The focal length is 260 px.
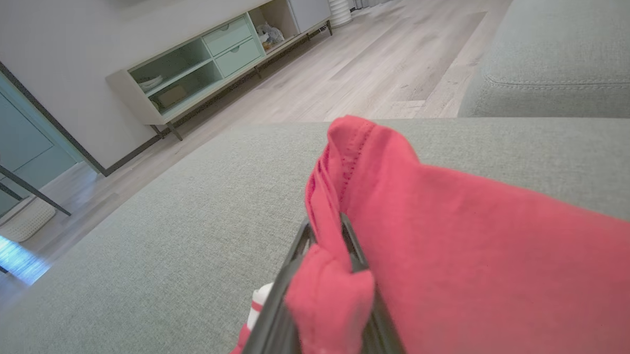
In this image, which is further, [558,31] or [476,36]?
[476,36]

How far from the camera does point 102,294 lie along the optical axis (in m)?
0.224

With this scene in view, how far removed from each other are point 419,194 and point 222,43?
7.026ft

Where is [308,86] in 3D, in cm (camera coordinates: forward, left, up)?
(172.7, 4.2, 57.7)

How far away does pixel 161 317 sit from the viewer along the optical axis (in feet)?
0.576

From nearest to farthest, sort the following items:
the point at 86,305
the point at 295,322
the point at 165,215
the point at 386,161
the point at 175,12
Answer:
1. the point at 295,322
2. the point at 386,161
3. the point at 86,305
4. the point at 165,215
5. the point at 175,12

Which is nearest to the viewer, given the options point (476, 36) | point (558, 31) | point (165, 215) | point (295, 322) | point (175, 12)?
point (295, 322)

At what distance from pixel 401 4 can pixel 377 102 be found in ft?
7.327

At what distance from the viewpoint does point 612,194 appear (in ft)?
0.423

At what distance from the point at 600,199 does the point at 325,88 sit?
5.155 ft

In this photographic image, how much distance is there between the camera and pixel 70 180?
83.27 inches

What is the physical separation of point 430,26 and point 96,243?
215.9 centimetres

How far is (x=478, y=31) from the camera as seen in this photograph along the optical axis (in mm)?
1460

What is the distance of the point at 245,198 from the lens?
25.5 centimetres

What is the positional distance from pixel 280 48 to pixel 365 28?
804 millimetres

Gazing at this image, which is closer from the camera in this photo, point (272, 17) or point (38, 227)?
point (38, 227)

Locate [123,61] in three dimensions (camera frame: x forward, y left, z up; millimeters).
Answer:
(1795, 1275, 765)

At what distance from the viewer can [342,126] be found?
0.116 metres

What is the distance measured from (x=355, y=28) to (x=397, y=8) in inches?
20.78

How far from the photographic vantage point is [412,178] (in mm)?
114

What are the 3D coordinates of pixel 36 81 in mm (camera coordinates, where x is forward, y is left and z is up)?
(1519, 1616, 559)

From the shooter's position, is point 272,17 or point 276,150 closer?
point 276,150

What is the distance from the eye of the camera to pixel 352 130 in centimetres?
11.5
